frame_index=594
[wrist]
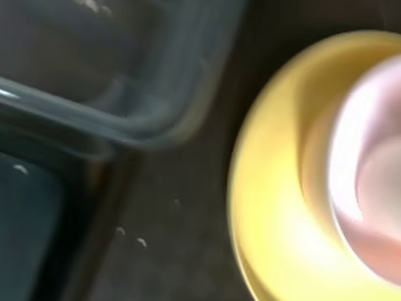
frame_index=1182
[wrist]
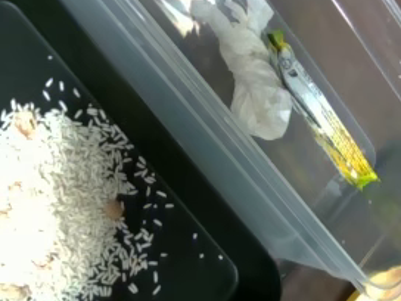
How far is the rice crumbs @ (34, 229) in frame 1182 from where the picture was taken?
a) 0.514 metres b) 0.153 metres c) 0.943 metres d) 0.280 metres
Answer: d
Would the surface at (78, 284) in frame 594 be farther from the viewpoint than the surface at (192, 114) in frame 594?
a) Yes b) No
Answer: a
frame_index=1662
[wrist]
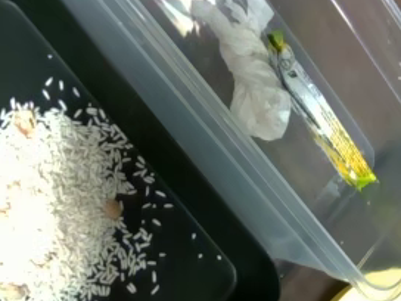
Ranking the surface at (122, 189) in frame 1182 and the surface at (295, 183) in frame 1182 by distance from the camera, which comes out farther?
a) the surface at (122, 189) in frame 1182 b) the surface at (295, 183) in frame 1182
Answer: b
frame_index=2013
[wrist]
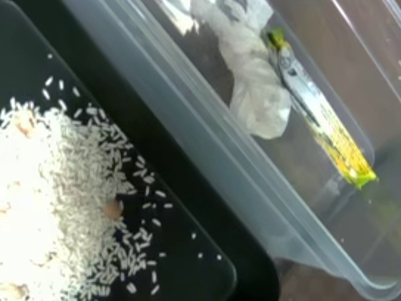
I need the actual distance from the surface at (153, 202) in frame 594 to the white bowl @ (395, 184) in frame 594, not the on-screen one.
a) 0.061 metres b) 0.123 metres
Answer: b
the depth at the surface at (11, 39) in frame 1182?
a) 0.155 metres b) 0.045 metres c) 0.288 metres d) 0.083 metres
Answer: c
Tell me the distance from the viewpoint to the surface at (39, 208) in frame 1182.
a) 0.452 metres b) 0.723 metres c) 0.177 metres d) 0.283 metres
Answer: d
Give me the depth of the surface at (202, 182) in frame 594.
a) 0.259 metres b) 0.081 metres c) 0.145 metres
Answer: a
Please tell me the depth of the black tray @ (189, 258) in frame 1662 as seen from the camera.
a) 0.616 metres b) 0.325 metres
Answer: b
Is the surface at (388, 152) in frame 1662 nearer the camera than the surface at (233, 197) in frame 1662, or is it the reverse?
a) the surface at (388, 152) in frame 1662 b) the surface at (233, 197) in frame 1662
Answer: b
